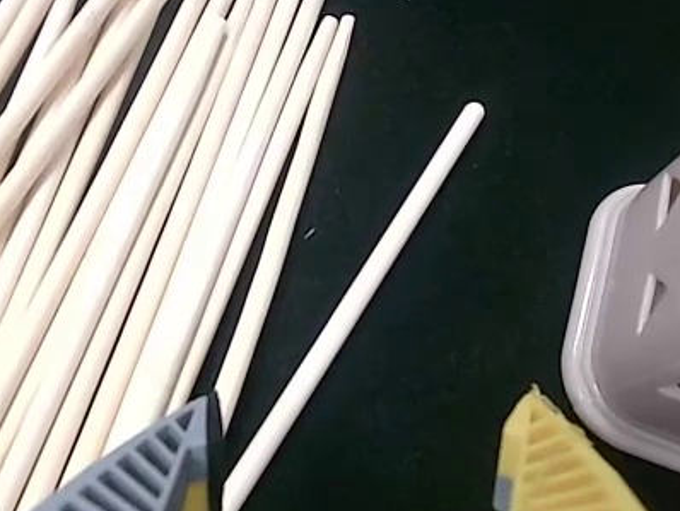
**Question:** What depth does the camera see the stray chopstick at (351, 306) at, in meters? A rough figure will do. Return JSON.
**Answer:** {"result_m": 0.18}

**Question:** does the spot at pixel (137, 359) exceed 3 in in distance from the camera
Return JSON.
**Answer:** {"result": true}

